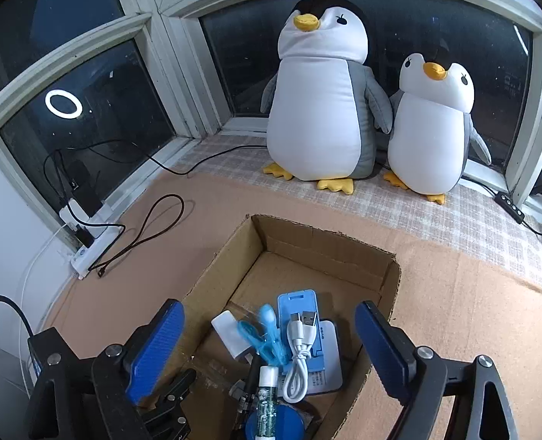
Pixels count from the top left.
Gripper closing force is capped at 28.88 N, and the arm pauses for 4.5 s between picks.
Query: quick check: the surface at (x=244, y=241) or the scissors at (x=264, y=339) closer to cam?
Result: scissors at (x=264, y=339)
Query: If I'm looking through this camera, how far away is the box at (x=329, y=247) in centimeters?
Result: 23.4
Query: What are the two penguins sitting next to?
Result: The two penguins are sitting next to the windows.
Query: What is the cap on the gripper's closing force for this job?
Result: The gripper's closing force is capped at 28.88 N.
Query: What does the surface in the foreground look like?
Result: It looks like a flat surface covered in plain brown, paper-like material.
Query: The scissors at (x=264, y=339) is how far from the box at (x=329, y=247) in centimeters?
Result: 11.1
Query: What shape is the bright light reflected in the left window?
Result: It is shaped like a ring.
